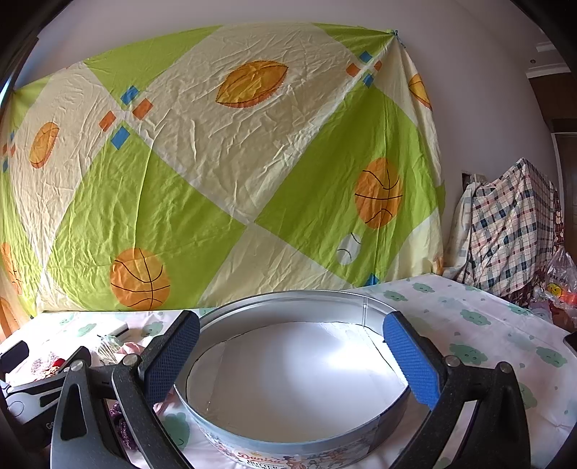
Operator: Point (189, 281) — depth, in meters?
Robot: Estimated at 0.412 meters.
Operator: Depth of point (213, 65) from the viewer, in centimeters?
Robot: The depth is 31.8 centimeters.
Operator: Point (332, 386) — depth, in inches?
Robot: Its depth is about 8.3 inches.
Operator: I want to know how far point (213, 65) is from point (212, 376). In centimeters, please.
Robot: I'd say 54.4 centimeters.
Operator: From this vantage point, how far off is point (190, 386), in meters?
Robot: 0.197 meters, roughly.
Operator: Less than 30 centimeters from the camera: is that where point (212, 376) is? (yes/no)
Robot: yes
